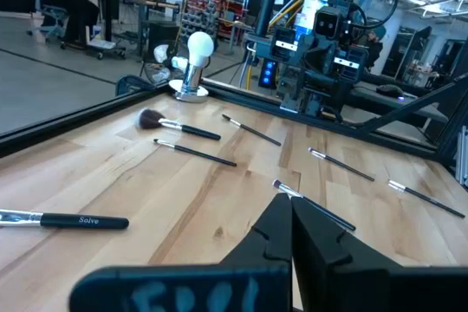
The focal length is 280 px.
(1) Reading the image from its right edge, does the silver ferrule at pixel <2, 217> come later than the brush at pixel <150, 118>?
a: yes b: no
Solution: a
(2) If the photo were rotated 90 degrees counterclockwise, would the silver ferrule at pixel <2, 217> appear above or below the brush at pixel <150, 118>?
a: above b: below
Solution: b
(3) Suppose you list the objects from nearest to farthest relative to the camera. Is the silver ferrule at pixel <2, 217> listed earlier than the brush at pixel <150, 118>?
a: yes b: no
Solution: a
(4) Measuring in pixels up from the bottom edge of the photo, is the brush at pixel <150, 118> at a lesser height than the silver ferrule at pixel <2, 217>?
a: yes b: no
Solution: b
